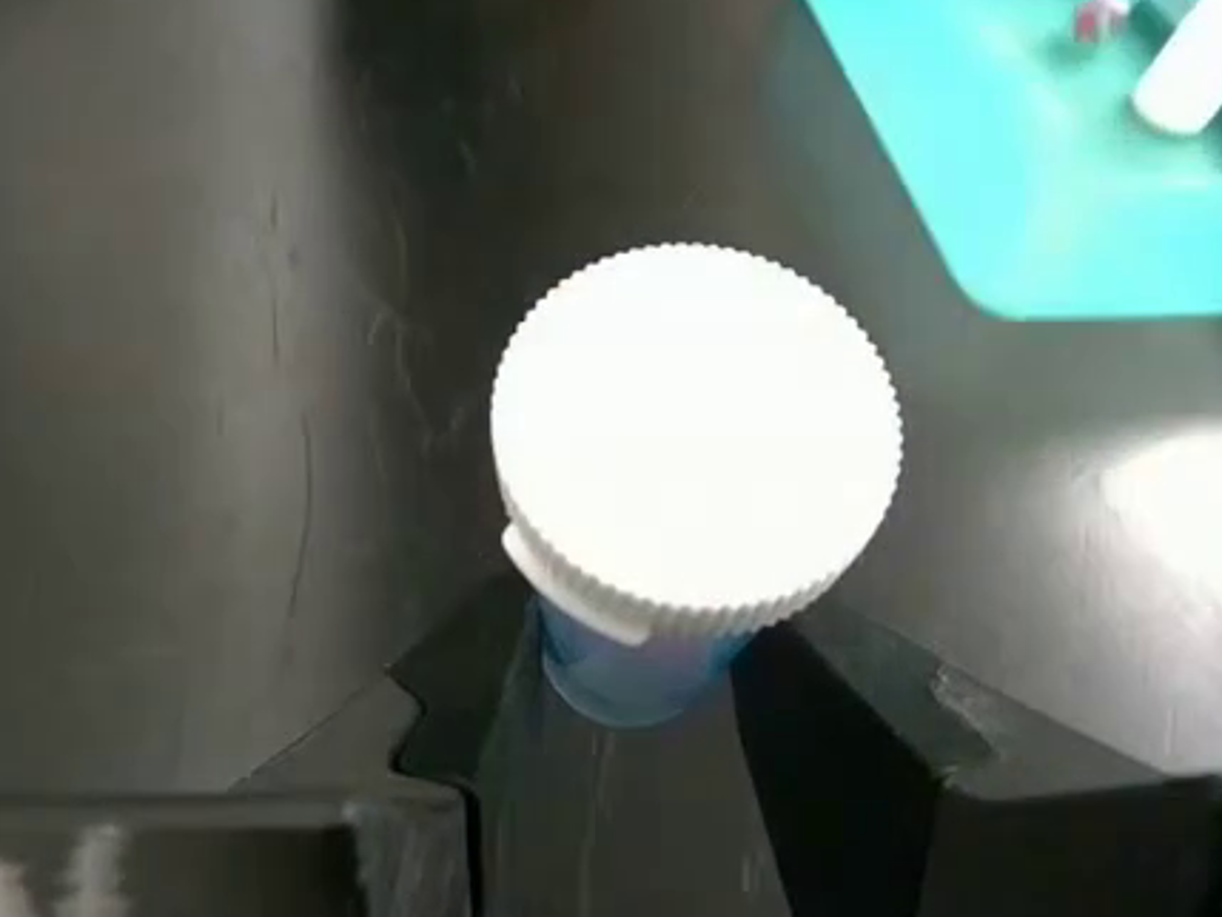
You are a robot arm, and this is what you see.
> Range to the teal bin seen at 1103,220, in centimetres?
28.2 cm
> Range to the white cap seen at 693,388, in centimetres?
5.6 cm
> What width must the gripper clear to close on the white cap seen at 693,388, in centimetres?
2.4 cm
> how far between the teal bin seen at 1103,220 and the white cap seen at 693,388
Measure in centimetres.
28.3 cm
